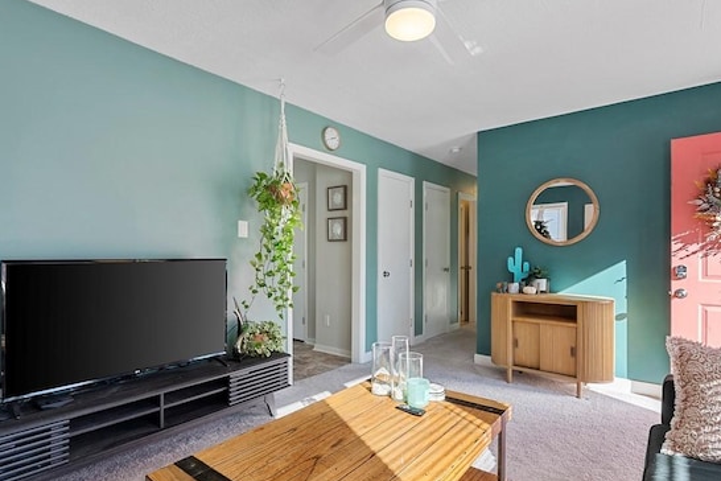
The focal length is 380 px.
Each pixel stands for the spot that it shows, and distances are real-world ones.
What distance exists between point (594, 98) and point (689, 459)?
2.82 m

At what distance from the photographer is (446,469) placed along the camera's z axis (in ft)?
3.88

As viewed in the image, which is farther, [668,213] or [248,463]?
[668,213]

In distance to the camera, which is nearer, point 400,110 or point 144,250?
point 144,250

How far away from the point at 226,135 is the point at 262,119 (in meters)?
0.36

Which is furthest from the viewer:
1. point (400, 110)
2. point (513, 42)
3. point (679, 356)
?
point (400, 110)

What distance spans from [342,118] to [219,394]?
258 cm

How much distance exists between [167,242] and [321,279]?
223cm

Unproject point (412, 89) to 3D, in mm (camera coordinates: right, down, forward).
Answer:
(408, -1168, 2992)

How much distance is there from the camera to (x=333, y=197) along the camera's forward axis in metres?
4.48

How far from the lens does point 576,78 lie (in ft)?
9.13

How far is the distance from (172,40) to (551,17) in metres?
2.19

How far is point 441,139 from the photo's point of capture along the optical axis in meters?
4.31

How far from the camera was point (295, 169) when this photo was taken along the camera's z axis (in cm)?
489

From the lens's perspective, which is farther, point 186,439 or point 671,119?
point 671,119

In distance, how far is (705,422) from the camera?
124 centimetres

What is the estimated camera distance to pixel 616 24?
2.12 metres

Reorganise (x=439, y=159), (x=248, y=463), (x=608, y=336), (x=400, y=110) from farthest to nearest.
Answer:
(x=439, y=159) → (x=400, y=110) → (x=608, y=336) → (x=248, y=463)

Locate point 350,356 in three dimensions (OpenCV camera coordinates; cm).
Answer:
(-10, 129, 424)

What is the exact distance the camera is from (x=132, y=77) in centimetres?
243

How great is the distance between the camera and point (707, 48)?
2358 mm

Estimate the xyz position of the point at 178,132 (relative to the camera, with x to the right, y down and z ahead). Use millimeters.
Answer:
(-1219, -721, 2634)

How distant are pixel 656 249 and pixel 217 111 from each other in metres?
3.58
